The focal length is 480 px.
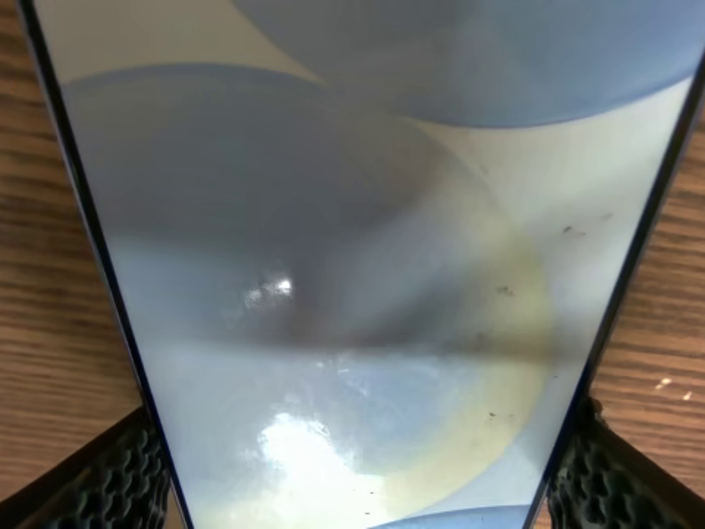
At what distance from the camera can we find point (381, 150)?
65 mm

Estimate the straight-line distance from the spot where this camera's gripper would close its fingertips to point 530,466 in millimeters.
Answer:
39

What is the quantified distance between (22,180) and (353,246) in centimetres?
5.1

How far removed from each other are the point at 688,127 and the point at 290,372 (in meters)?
0.069

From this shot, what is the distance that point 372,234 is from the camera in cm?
7.0

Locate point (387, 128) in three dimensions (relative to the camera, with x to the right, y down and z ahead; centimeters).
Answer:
(0.5, -1.8, 6.3)

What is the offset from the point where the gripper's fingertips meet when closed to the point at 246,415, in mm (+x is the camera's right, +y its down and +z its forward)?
(-16, -6, -8)

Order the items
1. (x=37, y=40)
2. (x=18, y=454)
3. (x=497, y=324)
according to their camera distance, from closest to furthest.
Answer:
(x=37, y=40)
(x=497, y=324)
(x=18, y=454)

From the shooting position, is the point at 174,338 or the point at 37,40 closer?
the point at 37,40

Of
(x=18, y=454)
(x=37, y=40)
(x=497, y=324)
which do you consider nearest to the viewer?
(x=37, y=40)

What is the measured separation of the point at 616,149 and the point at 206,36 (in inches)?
2.19

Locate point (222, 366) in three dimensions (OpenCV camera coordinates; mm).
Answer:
(-22, 18, 82)

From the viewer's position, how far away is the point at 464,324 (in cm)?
7.8

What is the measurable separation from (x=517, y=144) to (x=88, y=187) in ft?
0.199

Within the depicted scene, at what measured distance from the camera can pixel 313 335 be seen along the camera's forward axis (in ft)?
0.259

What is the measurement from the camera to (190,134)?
0.064m

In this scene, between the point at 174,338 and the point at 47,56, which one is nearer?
the point at 47,56

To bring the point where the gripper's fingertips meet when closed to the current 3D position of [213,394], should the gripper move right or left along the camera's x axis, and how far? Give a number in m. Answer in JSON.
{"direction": "left", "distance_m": 0.021}

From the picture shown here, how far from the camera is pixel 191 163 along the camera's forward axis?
0.216ft

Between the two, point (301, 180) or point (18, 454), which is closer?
point (301, 180)

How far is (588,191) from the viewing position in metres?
0.068

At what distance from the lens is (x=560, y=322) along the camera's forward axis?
0.079m

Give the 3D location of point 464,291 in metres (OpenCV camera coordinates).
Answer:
(0.018, 0.004, 0.075)

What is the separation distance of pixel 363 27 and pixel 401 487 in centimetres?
8.4

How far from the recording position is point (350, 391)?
8.4cm

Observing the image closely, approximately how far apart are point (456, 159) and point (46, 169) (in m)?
0.060
